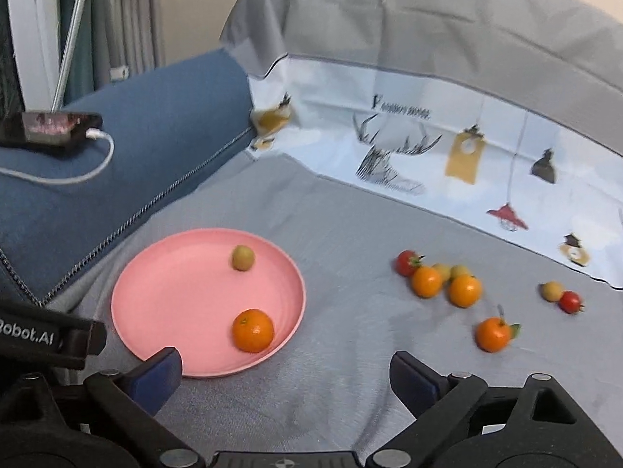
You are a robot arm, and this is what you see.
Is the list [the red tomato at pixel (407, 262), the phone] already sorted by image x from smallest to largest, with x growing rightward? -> No
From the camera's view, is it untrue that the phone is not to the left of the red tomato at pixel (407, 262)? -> Yes
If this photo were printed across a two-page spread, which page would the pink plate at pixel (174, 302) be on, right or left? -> Left
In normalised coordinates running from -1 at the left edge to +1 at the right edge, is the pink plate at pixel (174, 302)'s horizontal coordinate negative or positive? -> Negative
